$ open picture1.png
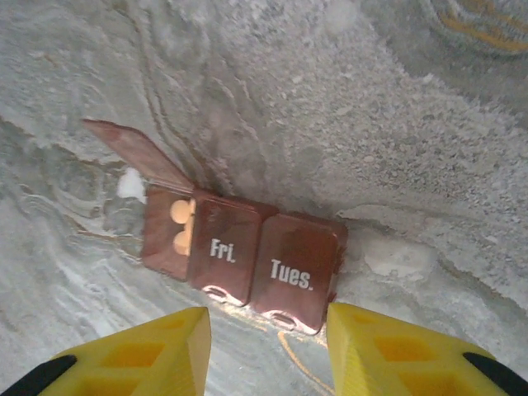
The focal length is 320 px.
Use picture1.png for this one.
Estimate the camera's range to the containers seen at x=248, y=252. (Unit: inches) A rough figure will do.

~5 inches

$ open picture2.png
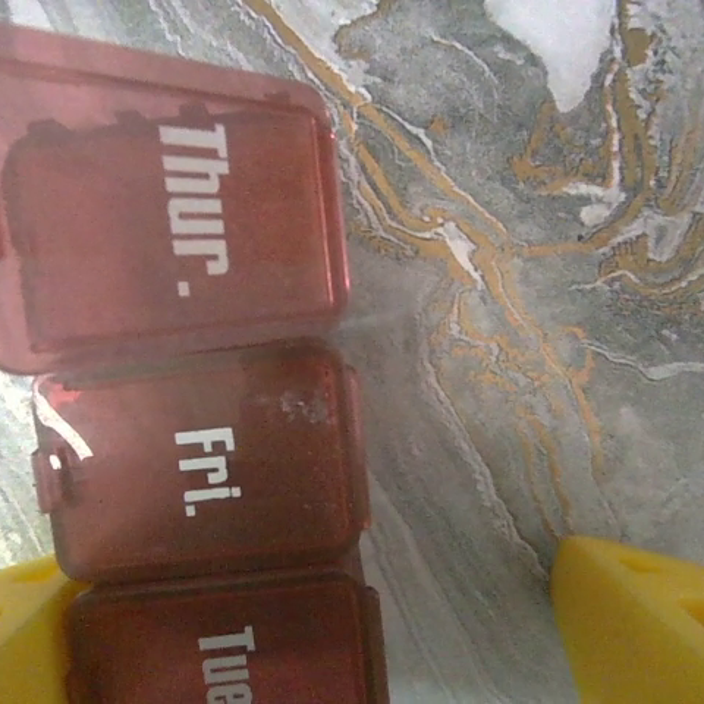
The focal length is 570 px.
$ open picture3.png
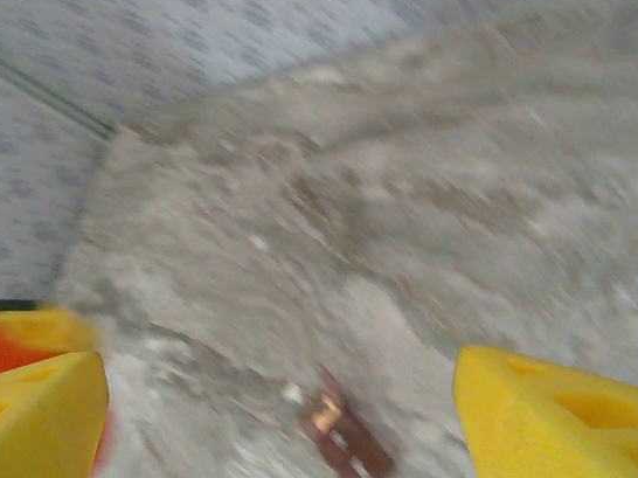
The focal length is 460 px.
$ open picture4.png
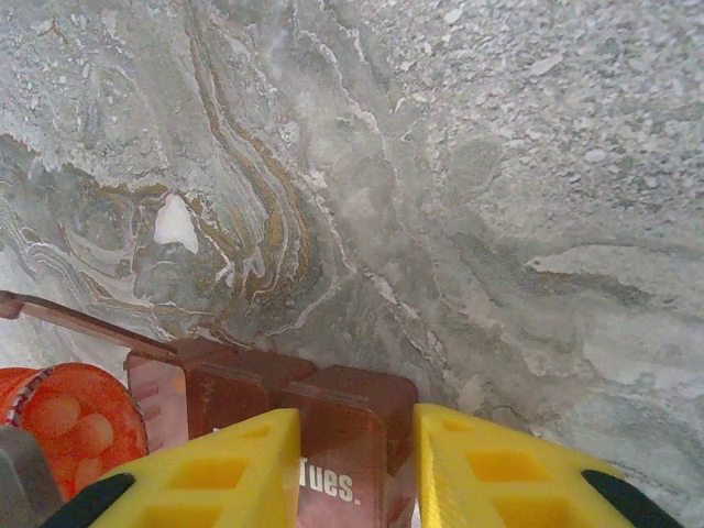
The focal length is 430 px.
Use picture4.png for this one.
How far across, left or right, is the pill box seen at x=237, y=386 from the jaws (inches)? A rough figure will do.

1 inch left

